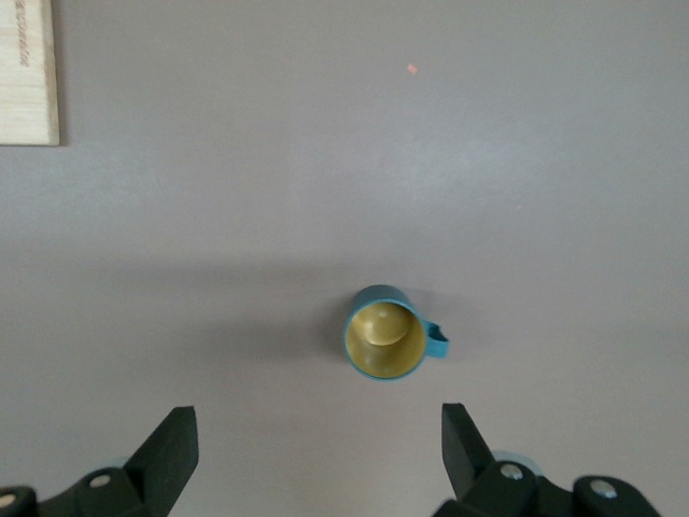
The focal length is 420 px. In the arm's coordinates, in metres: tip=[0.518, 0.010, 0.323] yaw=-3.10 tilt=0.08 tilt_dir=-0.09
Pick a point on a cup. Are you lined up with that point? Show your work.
Cup: pixel (389, 338)
Where the gripper would land: (357, 281)
Error right in the picture ≈ 0.037 m
Error up in the picture ≈ -0.068 m
Picture right, in the arm's axes = (cos(yaw), sin(yaw)) = (cos(-3.10), sin(-3.10)) = (-0.999, -0.042)
Picture up, in the arm's axes = (-sin(yaw), cos(yaw)) = (0.042, -0.999)
Move = error right × picture right + error up × picture up = 0.037 × (-0.999, -0.042) + (-0.068) × (0.042, -0.999) = (-0.040, 0.066) m
Target = tip + move = (0.518, 0.010) + (-0.040, 0.066) = (0.478, 0.076) m
Distance to move = √((-0.040)² + 0.066²) = 0.077 m
Lined up (within 0.02 m)? 0.077 ≥ 0.02, so no
